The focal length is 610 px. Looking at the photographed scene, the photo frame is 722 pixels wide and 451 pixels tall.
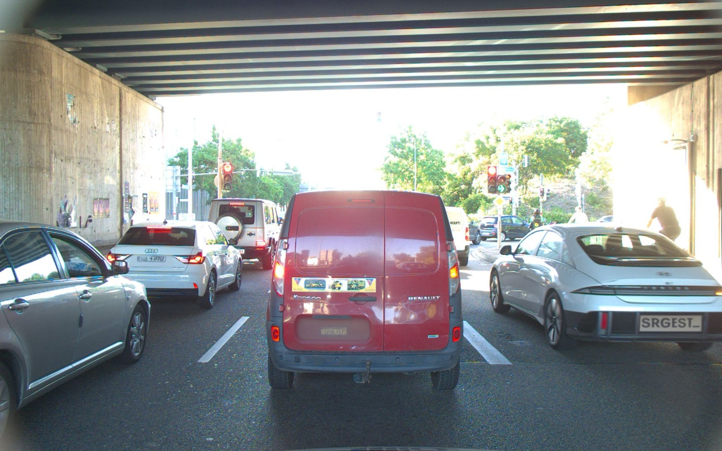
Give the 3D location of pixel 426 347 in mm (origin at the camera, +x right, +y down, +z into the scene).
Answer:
(500, 998, 5077)

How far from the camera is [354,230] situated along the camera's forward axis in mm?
5100

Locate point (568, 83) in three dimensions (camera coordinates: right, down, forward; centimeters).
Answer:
(603, -396, 1817)

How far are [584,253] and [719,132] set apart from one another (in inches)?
375

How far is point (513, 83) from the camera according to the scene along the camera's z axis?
1845 centimetres

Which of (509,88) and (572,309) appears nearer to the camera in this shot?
(572,309)

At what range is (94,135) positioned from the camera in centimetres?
1466

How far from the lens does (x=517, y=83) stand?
18469mm

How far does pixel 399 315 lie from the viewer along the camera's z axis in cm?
507

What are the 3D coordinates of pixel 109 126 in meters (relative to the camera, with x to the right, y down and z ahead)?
(-6.60, -2.32, 15.56)

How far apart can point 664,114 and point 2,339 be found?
17.1 meters

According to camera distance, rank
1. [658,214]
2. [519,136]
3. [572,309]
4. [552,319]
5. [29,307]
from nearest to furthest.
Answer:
[29,307] < [572,309] < [552,319] < [658,214] < [519,136]

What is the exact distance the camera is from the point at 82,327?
4848 millimetres

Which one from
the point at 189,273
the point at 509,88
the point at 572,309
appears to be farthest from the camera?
the point at 509,88

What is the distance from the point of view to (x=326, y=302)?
16.4 ft

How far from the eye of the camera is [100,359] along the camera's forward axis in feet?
18.0

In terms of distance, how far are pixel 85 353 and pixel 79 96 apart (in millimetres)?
10463

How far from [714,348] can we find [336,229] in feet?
15.9

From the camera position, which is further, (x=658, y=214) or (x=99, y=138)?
(x=99, y=138)

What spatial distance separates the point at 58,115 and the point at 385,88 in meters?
9.43

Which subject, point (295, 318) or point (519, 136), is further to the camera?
point (519, 136)

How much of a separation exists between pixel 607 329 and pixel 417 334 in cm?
245

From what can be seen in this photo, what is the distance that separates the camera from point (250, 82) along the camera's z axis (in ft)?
60.4
